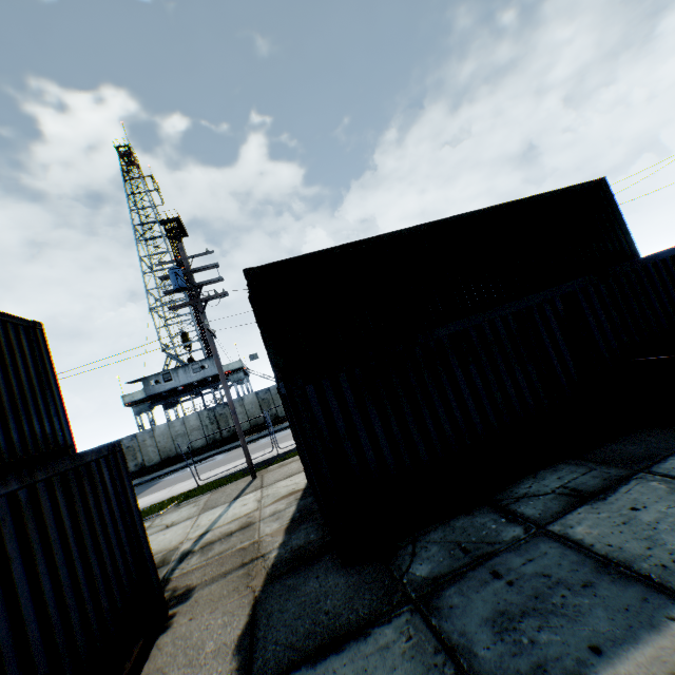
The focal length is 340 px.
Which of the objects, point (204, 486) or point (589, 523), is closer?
point (589, 523)

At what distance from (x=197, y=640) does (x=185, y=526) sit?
20.0 feet

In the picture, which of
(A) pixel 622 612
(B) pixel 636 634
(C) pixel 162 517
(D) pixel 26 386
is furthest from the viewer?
(C) pixel 162 517

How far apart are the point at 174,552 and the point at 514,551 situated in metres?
7.88

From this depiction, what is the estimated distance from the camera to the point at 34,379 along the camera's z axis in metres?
6.64

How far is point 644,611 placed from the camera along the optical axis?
2.98 m

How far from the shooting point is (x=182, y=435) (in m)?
27.8

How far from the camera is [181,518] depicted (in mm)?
11062

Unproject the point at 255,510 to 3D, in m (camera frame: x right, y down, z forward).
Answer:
(-2.24, 4.75, 9.24)

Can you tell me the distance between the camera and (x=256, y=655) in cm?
405

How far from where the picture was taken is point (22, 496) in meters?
3.56

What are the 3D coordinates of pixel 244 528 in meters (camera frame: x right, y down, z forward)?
(-2.28, 4.67, 8.23)

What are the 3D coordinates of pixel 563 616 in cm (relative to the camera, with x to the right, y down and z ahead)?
(214, 264, 320)

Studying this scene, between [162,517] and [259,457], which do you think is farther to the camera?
[259,457]

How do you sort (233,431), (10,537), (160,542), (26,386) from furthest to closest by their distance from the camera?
1. (233,431)
2. (160,542)
3. (26,386)
4. (10,537)

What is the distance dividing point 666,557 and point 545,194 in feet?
34.3

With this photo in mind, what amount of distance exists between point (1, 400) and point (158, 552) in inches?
217

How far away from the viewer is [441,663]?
10.4 ft

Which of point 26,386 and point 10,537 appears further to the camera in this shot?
point 26,386

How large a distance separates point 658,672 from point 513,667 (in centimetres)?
102

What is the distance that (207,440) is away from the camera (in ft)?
92.2

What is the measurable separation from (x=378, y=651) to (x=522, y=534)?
239cm

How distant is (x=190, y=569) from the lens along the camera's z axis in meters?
7.06
